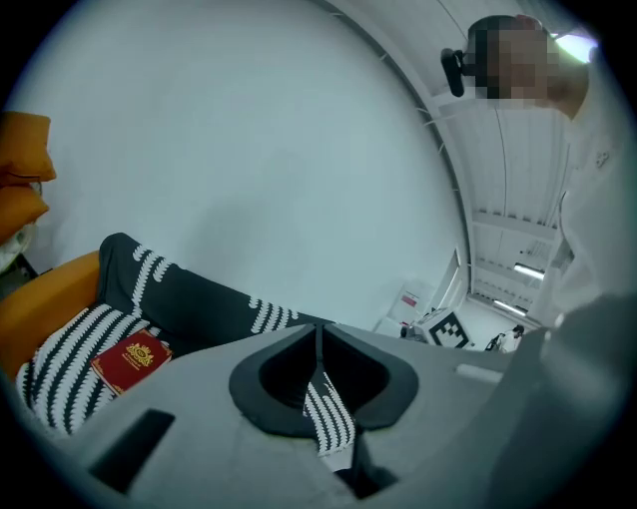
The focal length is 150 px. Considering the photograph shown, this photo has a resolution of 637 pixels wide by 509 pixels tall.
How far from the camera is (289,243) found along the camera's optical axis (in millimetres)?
796

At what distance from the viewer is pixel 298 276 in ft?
2.85

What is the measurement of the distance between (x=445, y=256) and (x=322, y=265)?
228.1cm

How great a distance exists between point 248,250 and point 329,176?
0.61 m

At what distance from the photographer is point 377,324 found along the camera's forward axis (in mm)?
1449

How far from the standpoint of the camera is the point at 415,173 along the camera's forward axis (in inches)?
45.97

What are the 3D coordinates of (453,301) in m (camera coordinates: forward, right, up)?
(3.776, 4.346, -1.544)

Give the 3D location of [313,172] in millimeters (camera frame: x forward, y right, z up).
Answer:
(760, -30, 450)

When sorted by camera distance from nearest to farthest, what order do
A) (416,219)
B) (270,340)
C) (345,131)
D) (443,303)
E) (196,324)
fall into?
(270,340) < (196,324) < (345,131) < (416,219) < (443,303)

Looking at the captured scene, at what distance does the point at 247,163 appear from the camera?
60.1 centimetres

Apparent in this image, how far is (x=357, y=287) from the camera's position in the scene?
1.14m

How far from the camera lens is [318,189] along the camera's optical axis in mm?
797

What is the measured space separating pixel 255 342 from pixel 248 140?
2.704 ft

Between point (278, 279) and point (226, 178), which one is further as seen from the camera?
point (278, 279)

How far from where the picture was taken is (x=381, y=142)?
3.007 feet

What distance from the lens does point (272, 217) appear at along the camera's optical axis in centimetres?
72.4

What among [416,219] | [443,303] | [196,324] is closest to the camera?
[196,324]

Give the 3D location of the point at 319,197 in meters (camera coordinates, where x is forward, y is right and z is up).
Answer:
(0.814, 0.008, 0.323)

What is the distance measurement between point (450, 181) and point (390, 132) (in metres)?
1.44

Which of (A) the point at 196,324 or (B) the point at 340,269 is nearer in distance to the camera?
(A) the point at 196,324

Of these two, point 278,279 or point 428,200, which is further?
point 428,200

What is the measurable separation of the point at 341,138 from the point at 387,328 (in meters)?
1.64

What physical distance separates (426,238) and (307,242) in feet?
4.88
